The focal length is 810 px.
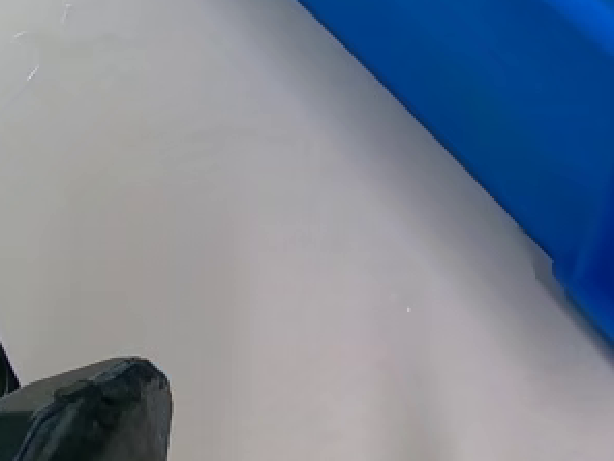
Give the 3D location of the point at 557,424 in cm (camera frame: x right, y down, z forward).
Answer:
(6.6, 5.1, 20.6)

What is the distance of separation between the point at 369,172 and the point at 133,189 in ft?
0.254

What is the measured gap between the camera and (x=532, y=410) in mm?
210

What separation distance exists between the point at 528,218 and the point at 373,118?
7.2cm

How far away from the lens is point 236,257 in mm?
252

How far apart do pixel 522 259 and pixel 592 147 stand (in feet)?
0.156

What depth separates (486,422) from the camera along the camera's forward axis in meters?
0.209

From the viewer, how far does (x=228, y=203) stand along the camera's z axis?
26.8cm

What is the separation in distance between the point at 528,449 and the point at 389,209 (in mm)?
92

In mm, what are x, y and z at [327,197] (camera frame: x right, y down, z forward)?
(7, -10, 268)

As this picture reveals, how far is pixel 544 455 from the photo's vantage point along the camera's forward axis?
201 millimetres

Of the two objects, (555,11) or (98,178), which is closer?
(555,11)

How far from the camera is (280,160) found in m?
0.281

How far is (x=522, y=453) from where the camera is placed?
0.202 meters

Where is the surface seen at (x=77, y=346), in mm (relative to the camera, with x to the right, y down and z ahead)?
(-64, 33, 233)

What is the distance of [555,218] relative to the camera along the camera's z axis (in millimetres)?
235

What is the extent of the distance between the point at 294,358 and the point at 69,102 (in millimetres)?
141

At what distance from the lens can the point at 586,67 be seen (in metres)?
0.200

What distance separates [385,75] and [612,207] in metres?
0.120
